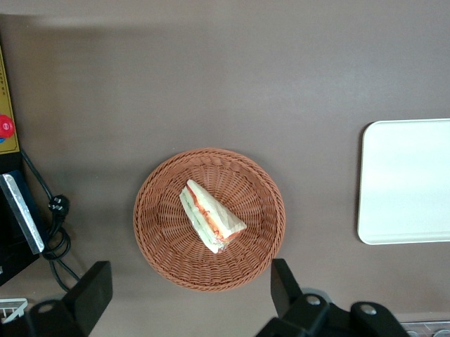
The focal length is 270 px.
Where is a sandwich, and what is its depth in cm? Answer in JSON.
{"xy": [216, 225], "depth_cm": 47.4}
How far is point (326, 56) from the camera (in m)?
0.521
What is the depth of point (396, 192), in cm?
57.2
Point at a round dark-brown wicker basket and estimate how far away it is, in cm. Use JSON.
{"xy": [169, 243], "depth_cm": 57.6}
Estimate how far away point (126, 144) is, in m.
0.549
